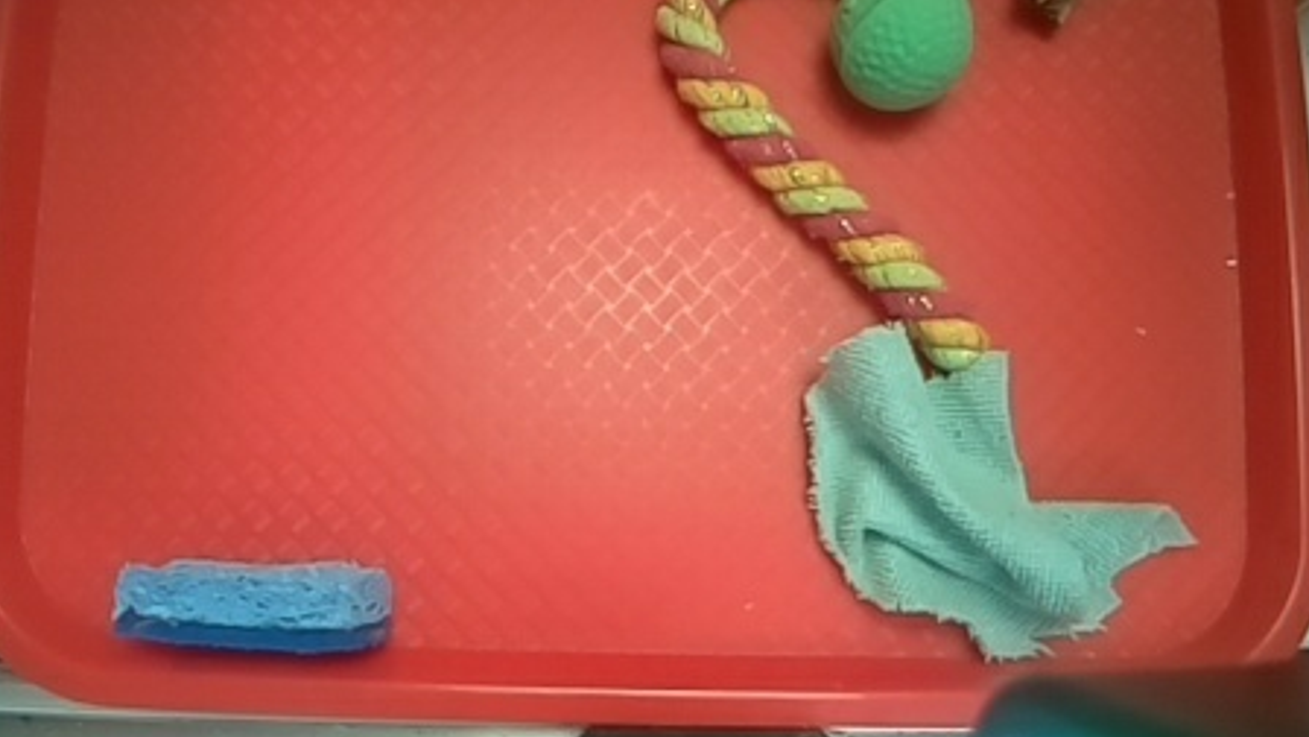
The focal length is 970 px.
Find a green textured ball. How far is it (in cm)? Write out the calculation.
Pixel: (907, 36)
Endpoints: (831, 36), (974, 36)
Span in the image = 974 - 831 = 143 px
Actual span ≈ 4.1 cm
Depth = focal length × actual span / span in the image = 970 × 4.1 / 143 = 27.8 cm
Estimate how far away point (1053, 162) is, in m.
0.30
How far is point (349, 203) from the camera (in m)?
0.30
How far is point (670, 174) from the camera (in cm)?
29.8
